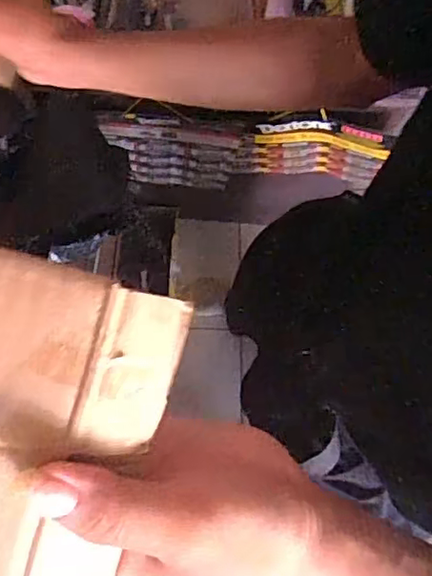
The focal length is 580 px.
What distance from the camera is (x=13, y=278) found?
0.578 feet

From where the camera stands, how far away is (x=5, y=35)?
379mm

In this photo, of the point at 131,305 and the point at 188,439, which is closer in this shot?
the point at 131,305

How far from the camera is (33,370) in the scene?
0.18 m

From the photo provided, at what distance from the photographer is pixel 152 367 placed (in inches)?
7.64

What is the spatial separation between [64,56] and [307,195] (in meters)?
1.05

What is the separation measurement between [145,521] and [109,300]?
0.07 m

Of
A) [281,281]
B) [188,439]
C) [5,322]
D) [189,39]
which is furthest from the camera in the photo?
[281,281]

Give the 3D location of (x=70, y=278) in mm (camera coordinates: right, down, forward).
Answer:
(-46, -3, 180)

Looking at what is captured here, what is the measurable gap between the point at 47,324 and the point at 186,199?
1215mm

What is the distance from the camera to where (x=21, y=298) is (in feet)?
0.58

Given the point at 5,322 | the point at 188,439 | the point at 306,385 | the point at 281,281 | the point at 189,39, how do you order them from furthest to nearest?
1. the point at 281,281
2. the point at 306,385
3. the point at 189,39
4. the point at 188,439
5. the point at 5,322

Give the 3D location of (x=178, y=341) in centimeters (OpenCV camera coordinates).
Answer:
(-1.3, 1.8, 19.9)

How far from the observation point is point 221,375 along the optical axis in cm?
161.0

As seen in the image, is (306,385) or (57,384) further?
(306,385)

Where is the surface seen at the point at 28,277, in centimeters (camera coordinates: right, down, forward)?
(-5.9, -0.3, 17.7)

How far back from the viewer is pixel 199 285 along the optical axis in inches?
63.41

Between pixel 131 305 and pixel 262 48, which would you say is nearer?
pixel 131 305

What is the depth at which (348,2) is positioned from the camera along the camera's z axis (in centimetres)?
77.1

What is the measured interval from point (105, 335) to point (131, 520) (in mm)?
57

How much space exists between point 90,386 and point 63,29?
1.018ft

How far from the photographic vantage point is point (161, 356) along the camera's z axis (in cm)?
19.5
